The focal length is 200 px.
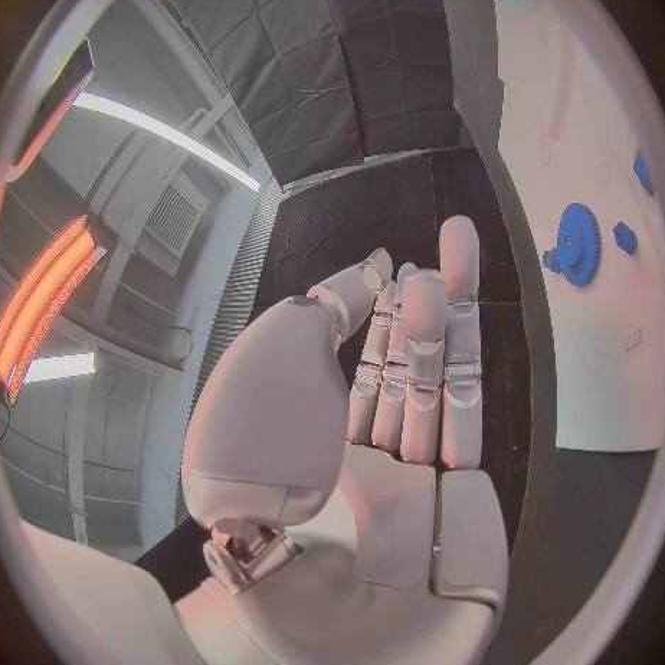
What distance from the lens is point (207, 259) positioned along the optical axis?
1.497m

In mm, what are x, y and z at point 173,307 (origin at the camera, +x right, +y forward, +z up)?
(-1428, 1417, 180)

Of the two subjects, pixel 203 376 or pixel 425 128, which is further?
pixel 203 376

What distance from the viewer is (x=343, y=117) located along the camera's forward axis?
83.2cm

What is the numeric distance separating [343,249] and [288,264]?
33.1 cm

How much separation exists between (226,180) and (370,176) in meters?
1.713

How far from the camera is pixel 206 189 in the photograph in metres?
1.574

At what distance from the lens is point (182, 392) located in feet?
3.740

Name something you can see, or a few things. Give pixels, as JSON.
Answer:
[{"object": "blue gear", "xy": [576, 245]}]

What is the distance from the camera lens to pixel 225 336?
3.704 ft

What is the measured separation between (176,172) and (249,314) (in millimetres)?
1177

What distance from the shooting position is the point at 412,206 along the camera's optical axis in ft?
2.731

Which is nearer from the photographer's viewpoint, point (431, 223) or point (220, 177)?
point (431, 223)

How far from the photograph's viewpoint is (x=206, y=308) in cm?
129.3

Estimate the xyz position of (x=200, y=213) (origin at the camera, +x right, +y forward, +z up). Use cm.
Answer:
(-127.1, 151.2, 91.6)

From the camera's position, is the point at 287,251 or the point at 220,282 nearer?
the point at 287,251

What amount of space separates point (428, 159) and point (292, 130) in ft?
2.628

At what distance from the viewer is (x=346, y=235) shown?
3.118 ft
